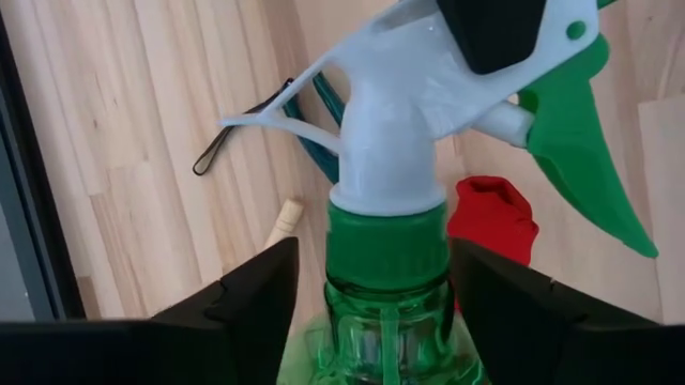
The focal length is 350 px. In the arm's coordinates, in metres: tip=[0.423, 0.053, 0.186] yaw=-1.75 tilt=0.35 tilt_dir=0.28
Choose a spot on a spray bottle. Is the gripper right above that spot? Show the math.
Spray bottle: at (431, 83)
Where the gripper would land: (377, 256)
Error right in the image ≈ 0.014 m
Error up in the image ≈ 0.042 m
Image right, in the arm's axes = (cos(yaw), sin(yaw)) = (cos(-1.75), sin(-1.75)) = (-0.178, -0.984)
Image up, in the arm's axes = (-sin(yaw), cos(yaw)) = (0.984, -0.178)
Move = error right · image right + error up · image up = 0.014 · (-0.178, -0.984) + 0.042 · (0.984, -0.178) = (0.039, -0.021) m
Goal = tip + move = (0.423, 0.053) + (0.039, -0.021) = (0.462, 0.032) m
Distance to move = √(0.039² + (-0.021)²) = 0.044 m
Lined up (within 0.02 m)? 0.044 ≥ 0.02, so no
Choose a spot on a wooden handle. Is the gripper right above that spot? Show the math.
Wooden handle: at (291, 210)
Where the gripper would land: (377, 256)
Error right in the image ≈ -0.085 m
Error up in the image ≈ 0.000 m
Image right, in the arm's axes = (cos(yaw), sin(yaw)) = (cos(-1.75), sin(-1.75)) = (-0.178, -0.984)
Image up, in the arm's axes = (-sin(yaw), cos(yaw)) = (0.984, -0.178)
Move = error right · image right + error up · image up = -0.085 · (-0.178, -0.984) + 0.000 · (0.984, -0.178) = (0.015, 0.084) m
Goal = tip + move = (0.423, 0.053) + (0.015, 0.084) = (0.438, 0.137) m
Distance to move = √(0.015² + 0.084²) = 0.085 m
Lined up (within 0.02 m)? 0.085 ≥ 0.02, so no
